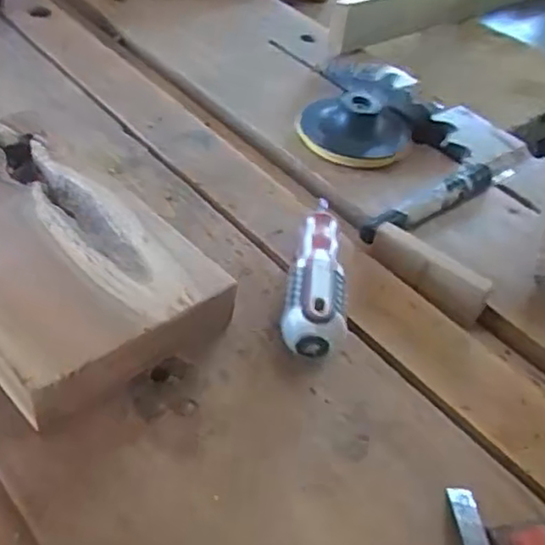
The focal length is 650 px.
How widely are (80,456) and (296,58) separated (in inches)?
18.17

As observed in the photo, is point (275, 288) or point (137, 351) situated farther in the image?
point (275, 288)

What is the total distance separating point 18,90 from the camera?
1.692 feet

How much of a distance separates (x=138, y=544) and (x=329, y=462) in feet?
0.330

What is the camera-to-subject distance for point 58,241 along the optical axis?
1.163 feet

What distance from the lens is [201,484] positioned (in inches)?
11.79

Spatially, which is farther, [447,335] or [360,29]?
[360,29]

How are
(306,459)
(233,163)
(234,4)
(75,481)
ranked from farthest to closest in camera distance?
(234,4)
(233,163)
(306,459)
(75,481)

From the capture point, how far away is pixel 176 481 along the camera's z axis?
0.980 ft

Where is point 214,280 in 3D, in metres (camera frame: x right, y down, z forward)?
(-0.032, 0.004, 0.349)

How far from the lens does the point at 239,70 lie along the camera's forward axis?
0.596 metres

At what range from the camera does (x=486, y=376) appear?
374mm

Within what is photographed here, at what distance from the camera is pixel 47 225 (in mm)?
361

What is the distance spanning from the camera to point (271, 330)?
37.4cm

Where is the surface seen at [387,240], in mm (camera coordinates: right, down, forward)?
(75, -21, 432)

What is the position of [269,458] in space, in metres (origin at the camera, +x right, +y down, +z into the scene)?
(-0.001, 0.092, 0.314)

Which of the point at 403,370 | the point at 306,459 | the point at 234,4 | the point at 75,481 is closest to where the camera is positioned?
the point at 75,481

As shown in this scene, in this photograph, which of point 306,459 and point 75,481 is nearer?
point 75,481

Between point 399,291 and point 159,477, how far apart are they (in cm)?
19.6

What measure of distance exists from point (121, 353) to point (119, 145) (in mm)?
228

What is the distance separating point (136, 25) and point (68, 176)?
0.321 m

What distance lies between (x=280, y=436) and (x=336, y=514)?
0.155 ft

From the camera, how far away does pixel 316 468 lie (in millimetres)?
316
